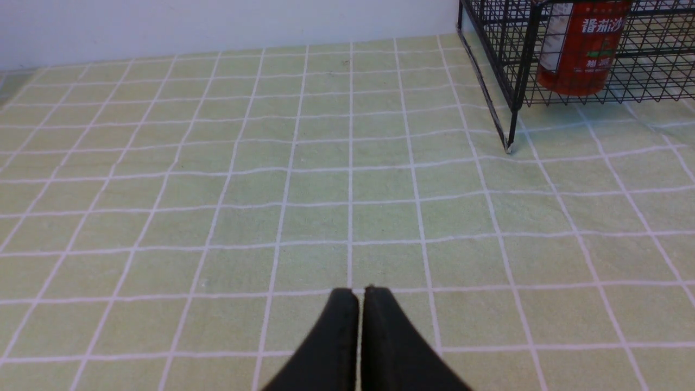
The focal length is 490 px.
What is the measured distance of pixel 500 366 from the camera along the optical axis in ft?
0.838

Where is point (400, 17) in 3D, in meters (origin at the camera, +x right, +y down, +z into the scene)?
(0.056, -0.203, 0.541)

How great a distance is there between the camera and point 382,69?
0.505m

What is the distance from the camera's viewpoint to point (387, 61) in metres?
0.517

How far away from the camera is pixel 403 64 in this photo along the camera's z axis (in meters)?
0.508

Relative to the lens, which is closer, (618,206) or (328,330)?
(328,330)

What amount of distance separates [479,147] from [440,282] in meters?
0.144

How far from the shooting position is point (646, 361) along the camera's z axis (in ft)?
0.834

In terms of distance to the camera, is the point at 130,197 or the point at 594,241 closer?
the point at 594,241

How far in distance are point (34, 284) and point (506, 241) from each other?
0.994 ft

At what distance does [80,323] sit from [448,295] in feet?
0.710

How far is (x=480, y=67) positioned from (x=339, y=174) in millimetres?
209

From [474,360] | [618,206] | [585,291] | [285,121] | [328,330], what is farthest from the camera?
[285,121]

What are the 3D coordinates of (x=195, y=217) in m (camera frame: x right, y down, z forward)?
(-0.110, 0.011, 0.352)

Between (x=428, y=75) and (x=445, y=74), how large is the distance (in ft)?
0.057

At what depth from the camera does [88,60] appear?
55.5 centimetres

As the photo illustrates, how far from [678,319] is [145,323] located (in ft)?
0.986

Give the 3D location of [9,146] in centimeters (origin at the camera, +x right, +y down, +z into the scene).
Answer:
(-29.8, -4.9, 43.1)

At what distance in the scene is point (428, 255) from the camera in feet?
1.030

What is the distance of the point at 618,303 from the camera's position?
0.921 feet

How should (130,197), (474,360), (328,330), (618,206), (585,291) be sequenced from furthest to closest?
(130,197), (618,206), (585,291), (474,360), (328,330)

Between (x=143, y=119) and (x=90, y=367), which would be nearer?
(x=90, y=367)

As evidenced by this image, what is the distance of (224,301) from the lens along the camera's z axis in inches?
11.63
